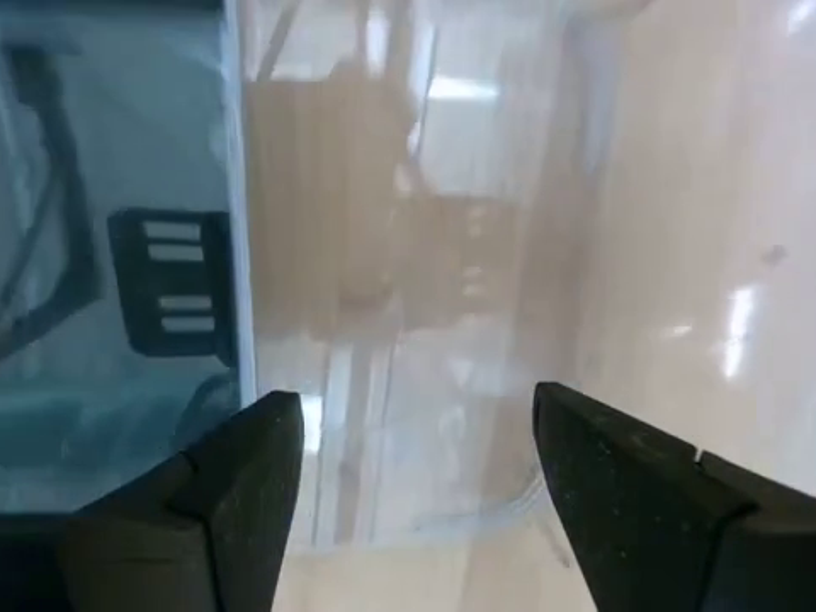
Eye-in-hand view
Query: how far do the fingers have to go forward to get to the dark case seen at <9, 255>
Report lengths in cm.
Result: Roughly 2.9 centimeters.
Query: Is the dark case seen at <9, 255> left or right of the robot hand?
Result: Left.
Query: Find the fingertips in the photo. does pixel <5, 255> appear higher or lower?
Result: Higher.
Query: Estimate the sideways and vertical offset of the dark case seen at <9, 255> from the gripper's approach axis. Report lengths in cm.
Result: Left: 9.6 centimeters, up: 2.1 centimeters.
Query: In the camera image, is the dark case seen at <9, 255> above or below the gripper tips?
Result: Above.
